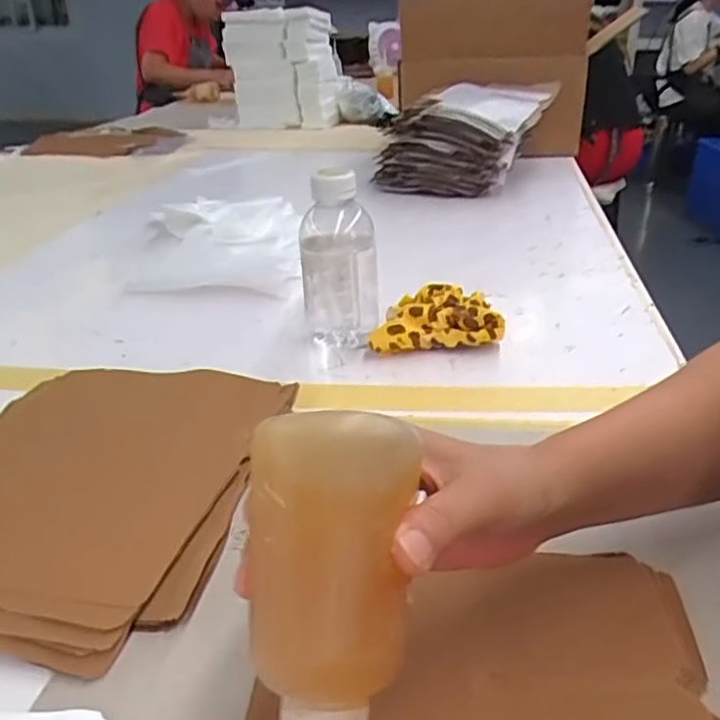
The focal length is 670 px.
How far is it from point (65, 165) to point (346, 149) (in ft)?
2.028

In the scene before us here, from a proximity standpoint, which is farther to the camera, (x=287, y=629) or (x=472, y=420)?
(x=472, y=420)

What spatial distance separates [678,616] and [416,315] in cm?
34.1

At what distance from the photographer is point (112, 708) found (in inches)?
11.90

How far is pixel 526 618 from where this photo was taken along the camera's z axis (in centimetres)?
32.2

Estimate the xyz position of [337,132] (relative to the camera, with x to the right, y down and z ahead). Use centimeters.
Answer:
(-5.5, -56.8, 166.3)

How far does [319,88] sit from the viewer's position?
174.2cm

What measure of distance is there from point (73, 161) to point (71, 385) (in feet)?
3.293

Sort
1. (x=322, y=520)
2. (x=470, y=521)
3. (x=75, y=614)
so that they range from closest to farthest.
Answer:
1. (x=322, y=520)
2. (x=470, y=521)
3. (x=75, y=614)

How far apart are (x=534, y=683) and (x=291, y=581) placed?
0.141 metres

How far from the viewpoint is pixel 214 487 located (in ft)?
1.406

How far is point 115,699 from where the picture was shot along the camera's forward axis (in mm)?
305

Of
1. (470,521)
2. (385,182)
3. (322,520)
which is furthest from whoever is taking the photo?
(385,182)

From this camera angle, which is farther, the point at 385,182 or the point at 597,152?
the point at 597,152

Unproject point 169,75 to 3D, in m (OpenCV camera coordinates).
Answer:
(-0.759, -1.133, 2.657)

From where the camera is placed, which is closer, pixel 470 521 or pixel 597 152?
pixel 470 521

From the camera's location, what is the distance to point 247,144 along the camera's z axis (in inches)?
65.65

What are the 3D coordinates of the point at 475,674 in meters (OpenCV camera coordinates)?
(0.052, 0.141, 0.298)

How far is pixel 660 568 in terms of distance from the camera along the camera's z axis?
0.359 metres

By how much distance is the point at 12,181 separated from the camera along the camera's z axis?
124.4 centimetres

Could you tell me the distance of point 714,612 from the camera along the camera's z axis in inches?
13.04

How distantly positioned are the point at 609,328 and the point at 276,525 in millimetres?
495

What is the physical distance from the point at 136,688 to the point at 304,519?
158 mm
